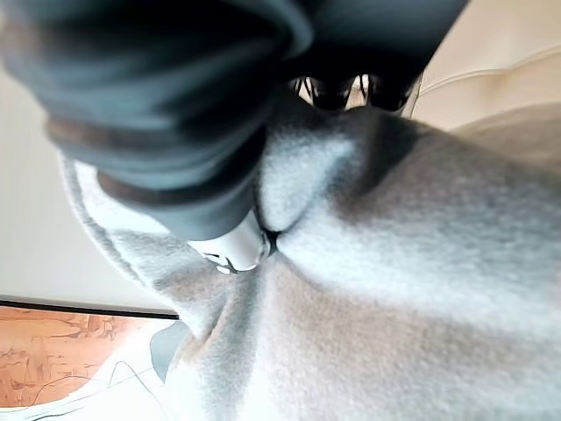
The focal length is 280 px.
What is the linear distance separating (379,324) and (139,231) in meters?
0.09

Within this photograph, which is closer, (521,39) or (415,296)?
(415,296)

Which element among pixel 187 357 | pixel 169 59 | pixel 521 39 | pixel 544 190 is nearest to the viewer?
pixel 169 59

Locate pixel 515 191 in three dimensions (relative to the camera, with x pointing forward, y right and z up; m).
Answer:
(0.074, 0.067, 0.009)

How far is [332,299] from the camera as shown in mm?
102

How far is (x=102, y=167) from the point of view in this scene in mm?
64

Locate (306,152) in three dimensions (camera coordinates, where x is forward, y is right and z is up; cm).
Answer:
(8.0, 1.1, 2.1)

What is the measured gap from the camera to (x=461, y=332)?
0.08 meters

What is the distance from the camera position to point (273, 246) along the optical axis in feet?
0.37

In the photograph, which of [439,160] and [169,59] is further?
[439,160]

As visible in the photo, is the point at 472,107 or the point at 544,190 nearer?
the point at 544,190

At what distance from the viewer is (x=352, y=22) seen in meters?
0.06

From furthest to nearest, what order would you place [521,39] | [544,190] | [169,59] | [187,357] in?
[521,39] → [187,357] → [544,190] → [169,59]

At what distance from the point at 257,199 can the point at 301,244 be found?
0.94 inches

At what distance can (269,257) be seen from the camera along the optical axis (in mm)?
115

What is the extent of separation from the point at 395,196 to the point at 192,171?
0.06m

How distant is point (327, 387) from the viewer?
0.338 feet

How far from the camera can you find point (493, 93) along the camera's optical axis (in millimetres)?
434

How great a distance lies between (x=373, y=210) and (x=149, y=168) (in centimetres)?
6.3

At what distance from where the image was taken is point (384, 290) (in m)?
0.09

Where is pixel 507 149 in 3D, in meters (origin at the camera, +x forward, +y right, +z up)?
(0.079, 0.069, 0.021)

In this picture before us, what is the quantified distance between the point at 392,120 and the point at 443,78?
1.922 feet

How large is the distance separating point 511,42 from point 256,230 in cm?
56.1
